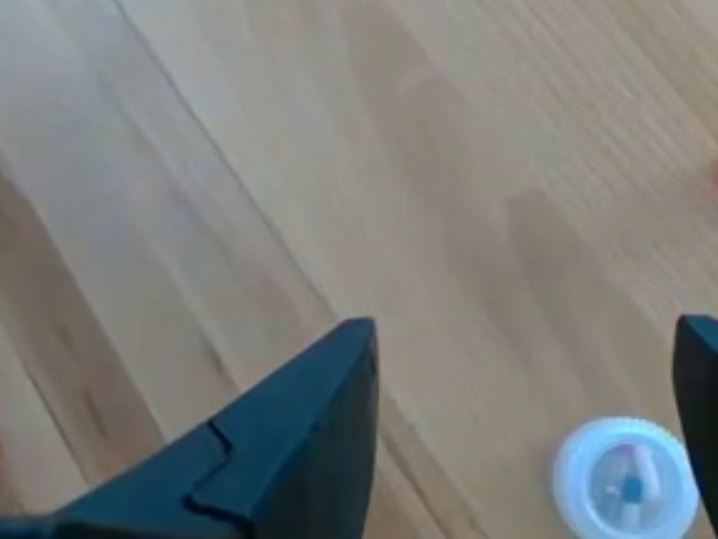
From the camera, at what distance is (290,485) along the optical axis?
0.069 meters

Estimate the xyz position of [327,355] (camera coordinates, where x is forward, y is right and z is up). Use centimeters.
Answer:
(9.4, -0.3, -1.0)

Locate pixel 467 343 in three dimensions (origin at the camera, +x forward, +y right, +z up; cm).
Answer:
(26.0, 3.6, -2.3)

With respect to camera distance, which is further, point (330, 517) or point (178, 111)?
point (178, 111)

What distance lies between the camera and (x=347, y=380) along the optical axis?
3.40 inches

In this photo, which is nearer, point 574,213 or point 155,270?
point 574,213

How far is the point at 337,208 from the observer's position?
0.277 metres

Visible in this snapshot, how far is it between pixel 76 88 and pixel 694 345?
44.6 centimetres

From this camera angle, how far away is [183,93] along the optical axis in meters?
0.298

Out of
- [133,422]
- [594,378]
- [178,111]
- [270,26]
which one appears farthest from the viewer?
[178,111]

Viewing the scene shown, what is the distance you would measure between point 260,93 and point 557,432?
0.155 metres

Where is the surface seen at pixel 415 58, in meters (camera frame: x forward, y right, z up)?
(0.285, 0.021, 0.076)

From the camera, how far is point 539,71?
27.5 centimetres

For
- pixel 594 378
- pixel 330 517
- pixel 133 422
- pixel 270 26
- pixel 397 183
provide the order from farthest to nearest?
pixel 133 422 → pixel 270 26 → pixel 397 183 → pixel 594 378 → pixel 330 517

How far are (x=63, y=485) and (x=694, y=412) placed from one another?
1.285 feet

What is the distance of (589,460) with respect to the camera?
19.1 cm

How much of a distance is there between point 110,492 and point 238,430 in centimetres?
1.3

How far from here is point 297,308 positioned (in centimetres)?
42.8

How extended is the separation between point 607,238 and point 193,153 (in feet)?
0.877

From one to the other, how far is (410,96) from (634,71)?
79 millimetres

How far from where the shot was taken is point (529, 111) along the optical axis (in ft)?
0.895

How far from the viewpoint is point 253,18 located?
29.9 cm
